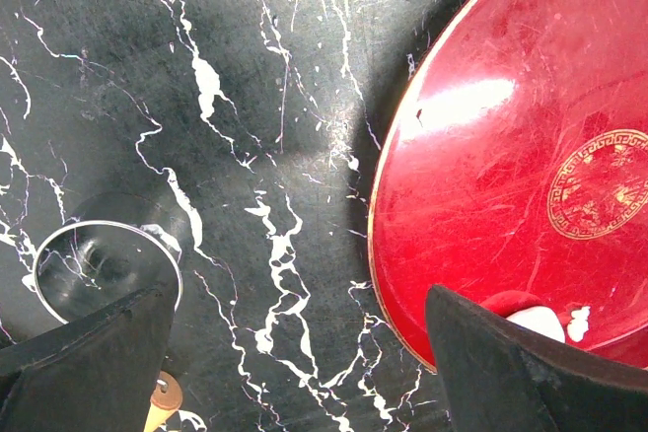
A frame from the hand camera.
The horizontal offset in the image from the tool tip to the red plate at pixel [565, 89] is 13.9 cm to the right.
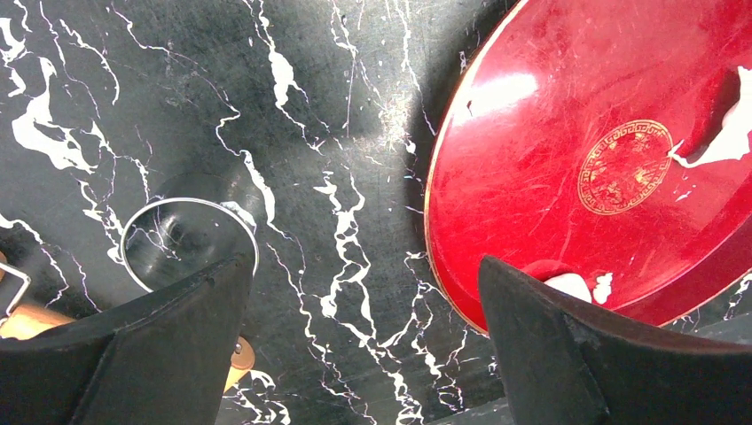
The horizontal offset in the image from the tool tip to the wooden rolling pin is 19.7 cm to the left.
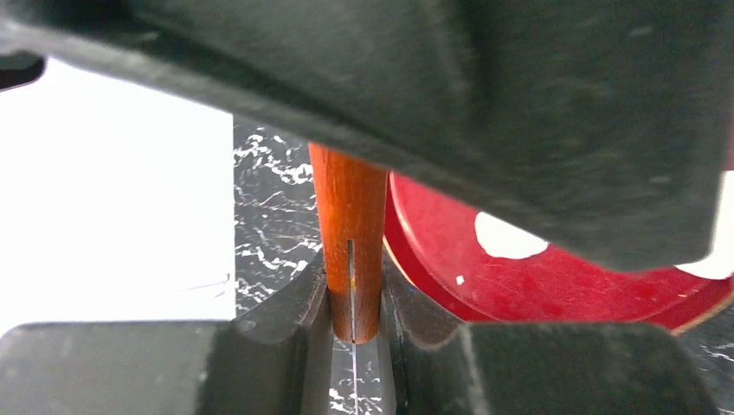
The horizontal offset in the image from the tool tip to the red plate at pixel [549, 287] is 15.5 cm to the right.
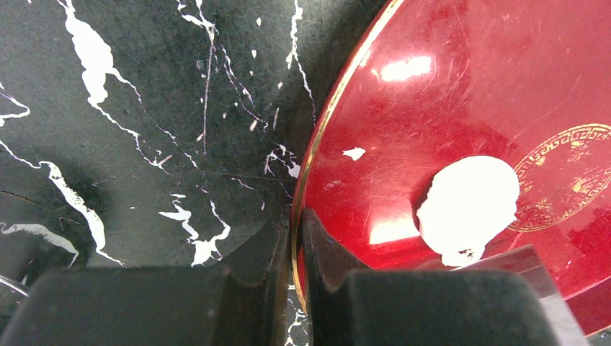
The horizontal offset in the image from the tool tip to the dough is 8.9 cm to the right.
